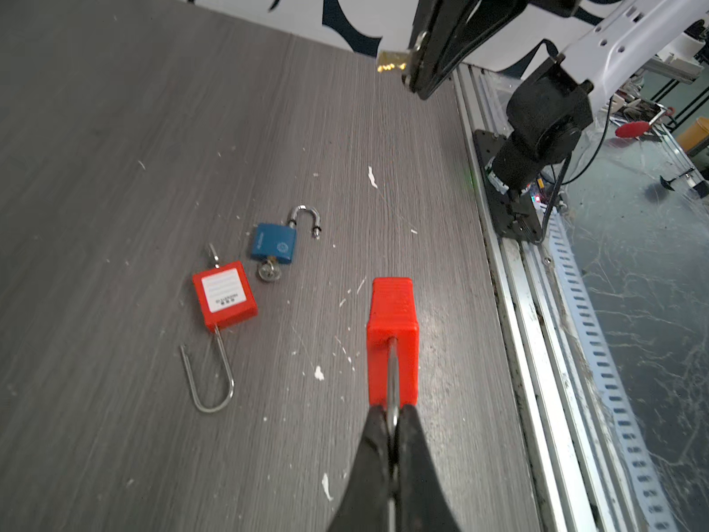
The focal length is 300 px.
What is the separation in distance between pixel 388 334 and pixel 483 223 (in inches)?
13.01

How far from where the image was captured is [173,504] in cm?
21.6

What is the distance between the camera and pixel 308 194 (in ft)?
1.167

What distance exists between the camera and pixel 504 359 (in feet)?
0.981

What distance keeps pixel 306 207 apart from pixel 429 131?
0.250 metres

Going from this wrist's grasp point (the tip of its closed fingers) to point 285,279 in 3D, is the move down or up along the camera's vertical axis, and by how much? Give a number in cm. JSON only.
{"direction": "up", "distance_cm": 3.6}

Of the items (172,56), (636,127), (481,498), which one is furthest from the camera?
(636,127)

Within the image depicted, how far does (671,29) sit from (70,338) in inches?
23.30

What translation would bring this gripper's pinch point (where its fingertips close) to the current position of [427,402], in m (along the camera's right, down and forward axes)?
(0.056, 0.068, 0.173)

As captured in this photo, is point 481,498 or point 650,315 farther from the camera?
point 650,315

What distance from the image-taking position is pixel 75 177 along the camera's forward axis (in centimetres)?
31.6

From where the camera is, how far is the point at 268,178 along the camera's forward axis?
35.6 centimetres

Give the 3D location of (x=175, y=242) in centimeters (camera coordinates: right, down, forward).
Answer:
(-16.6, -2.2, 30.2)

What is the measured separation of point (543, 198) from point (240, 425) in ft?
1.551

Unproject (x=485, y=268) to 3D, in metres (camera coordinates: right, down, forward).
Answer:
(0.162, 0.002, 0.349)

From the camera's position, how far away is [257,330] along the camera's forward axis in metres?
0.275

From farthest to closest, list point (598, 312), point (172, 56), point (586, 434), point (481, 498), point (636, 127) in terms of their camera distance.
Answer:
point (636, 127) → point (172, 56) → point (598, 312) → point (586, 434) → point (481, 498)

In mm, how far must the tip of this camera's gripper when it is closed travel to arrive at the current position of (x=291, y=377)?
182

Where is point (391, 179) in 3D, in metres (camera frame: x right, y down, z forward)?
(0.051, -0.108, 0.390)

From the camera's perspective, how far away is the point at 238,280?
27.2 centimetres

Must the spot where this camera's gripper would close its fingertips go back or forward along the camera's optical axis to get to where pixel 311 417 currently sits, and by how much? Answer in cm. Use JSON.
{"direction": "forward", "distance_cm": 15.4}

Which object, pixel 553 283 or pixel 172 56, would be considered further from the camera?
pixel 172 56

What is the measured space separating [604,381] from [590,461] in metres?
0.084

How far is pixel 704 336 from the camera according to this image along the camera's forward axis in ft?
1.149

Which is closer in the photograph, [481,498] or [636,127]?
[481,498]

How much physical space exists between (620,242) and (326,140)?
0.461m

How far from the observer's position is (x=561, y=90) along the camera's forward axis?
0.296 metres
